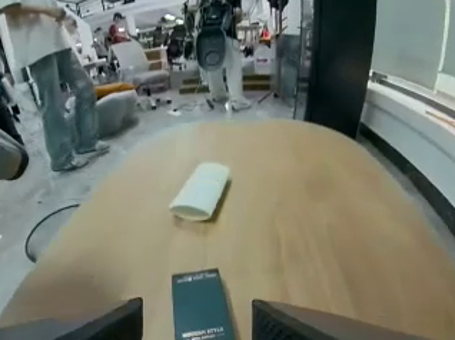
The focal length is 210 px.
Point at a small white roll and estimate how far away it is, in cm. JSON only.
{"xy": [201, 190], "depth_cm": 27.2}
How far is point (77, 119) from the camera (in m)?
1.47
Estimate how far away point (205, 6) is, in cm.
159.5
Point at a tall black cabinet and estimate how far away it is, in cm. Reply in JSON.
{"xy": [336, 53], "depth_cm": 100.3}
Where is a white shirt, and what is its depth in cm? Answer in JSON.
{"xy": [46, 39], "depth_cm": 93.7}
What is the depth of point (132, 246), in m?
0.24
